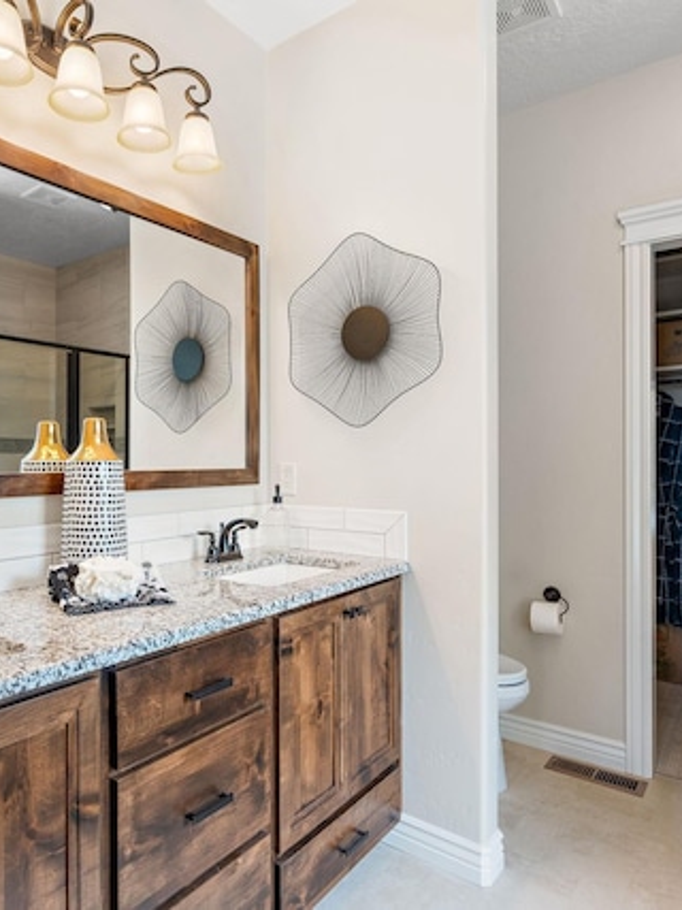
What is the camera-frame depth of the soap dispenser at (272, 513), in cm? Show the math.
Opposite edges: (276, 483), (275, 550)
Real span across the view ~ 25.6 cm
Span in the image = sqrt((276 - 275)**2 + (550 - 483)**2) = 67 px
Focal length ~ 620 px
Distance from the camera = focal length * real span / span in the image = 620 * 25.6 / 67 = 236.9 cm
